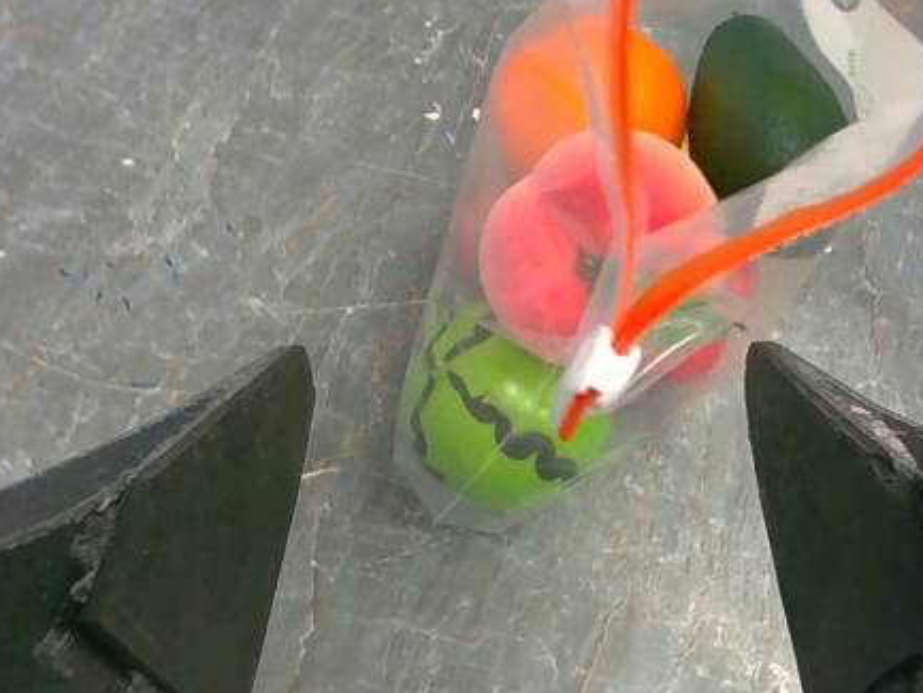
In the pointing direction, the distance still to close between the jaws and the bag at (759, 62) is 167 mm.
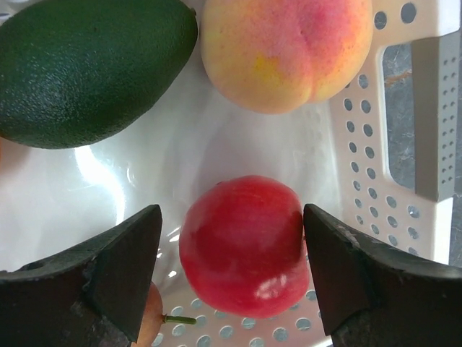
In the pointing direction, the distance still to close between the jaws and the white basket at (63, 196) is 20 mm.
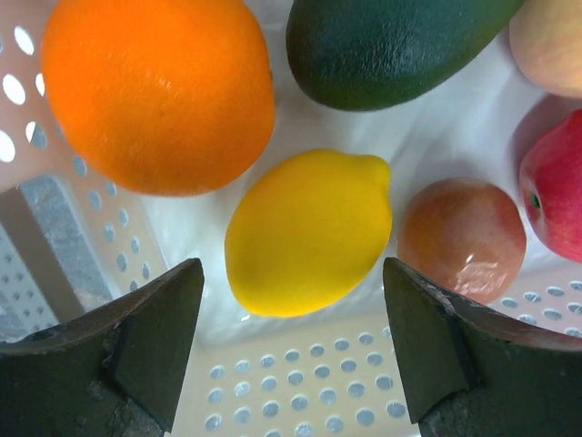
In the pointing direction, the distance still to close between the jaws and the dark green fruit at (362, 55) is 36 mm.
